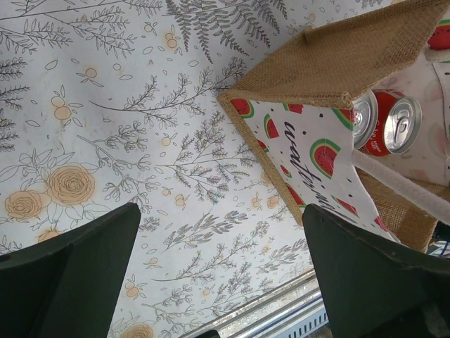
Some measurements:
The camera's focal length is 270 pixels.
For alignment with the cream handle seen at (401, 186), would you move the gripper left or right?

right

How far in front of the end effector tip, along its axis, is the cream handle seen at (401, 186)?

1.1 cm

